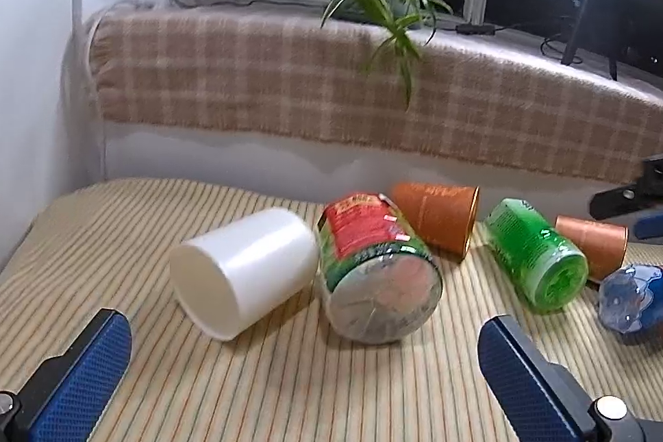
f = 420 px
To get the white cup at (229, 275) sliding toward the orange cup at (442, 213), which side of it do I hit, right or left, camera view?
left
When rendering a z-buffer whose values increase with distance from the camera, which has the smaller value, the orange cup at (442, 213) or the white cup at (229, 275)?
the white cup
At a constant speed, which of the orange cup at (442, 213) or the white cup at (229, 275) would the camera reach sooner if heading straight for it?
the white cup
Which vertical line of a 3x3 composition grid lies closer to the white cup at (229, 275): right or left?
left
Rotate the picture 90 degrees anticlockwise: which edge, top or bottom, is the orange cup at (442, 213) now closer to?
top
